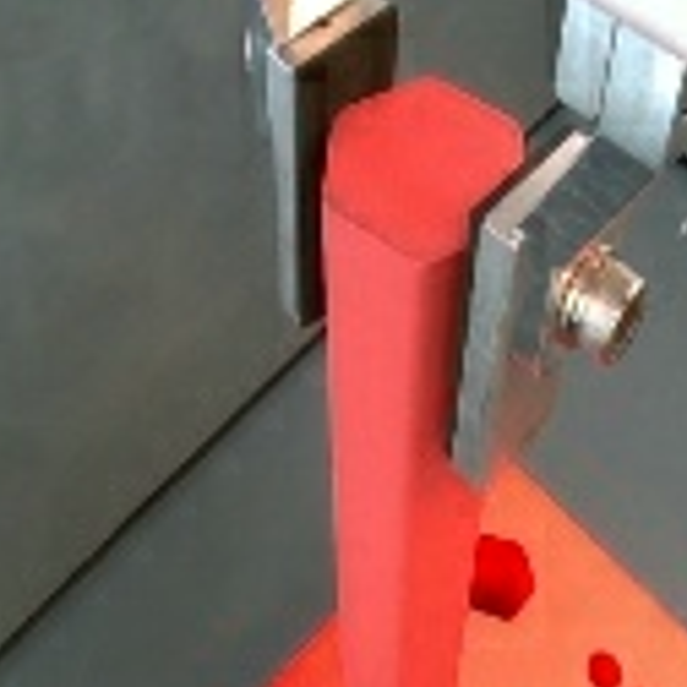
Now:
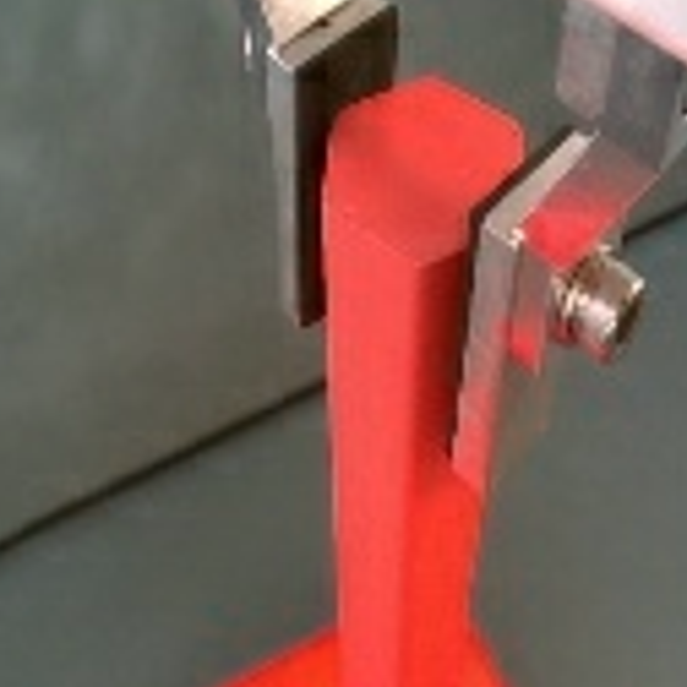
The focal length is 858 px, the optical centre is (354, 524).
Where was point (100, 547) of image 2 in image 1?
[180, 525]
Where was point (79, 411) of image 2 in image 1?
[139, 417]
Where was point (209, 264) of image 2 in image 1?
[220, 259]
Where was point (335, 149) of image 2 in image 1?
moved
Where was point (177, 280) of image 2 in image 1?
[197, 281]
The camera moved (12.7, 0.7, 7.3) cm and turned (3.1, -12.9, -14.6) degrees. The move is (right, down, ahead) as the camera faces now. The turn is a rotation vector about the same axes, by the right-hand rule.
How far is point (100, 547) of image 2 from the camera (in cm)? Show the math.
Same point in image 1: (180, 525)
Lens distortion: small
Without the rotation = (180, 525) rotated by (-3.1, 12.9, 14.6) degrees = (373, 552)
Disparity in x = 373 − 100 = 273 px
Pixels from centre = 373 − 354 = 19 px
Depth = (focal length × move right − pixels from centre × move ahead) ÷ disparity = (858 × 12.7 − 19 × 7.3) ÷ 273 = (10896.6 − 138.7) ÷ 273 = 10757.9 ÷ 273 = 39.4 cm
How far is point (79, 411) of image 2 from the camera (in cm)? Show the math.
Same point in image 1: (139, 417)
Lens distortion: small, but non-square pixels can throw off triangulation
Estimated depth ≈ 39.5 cm
